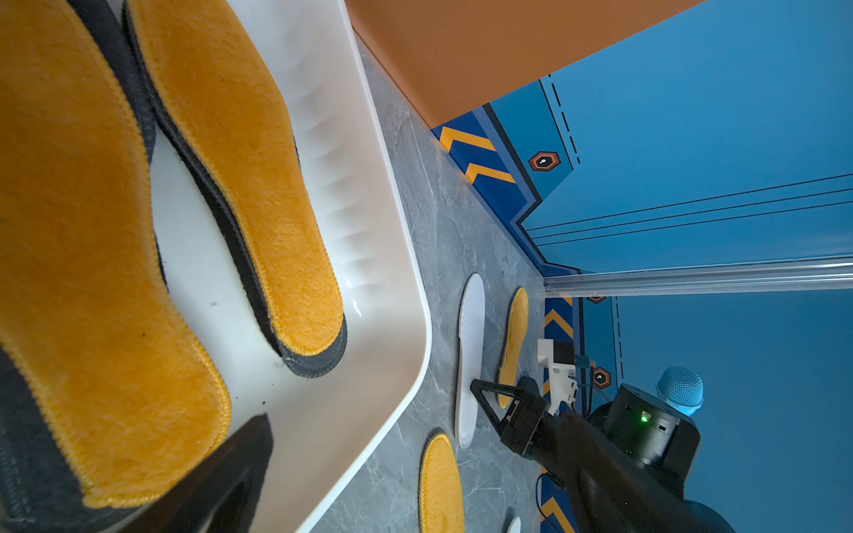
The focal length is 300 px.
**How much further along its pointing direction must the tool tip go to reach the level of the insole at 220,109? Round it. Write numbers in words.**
Thirteen centimetres

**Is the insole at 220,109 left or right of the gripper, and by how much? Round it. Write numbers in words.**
Twelve centimetres left

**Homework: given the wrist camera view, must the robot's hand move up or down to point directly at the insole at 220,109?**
Up

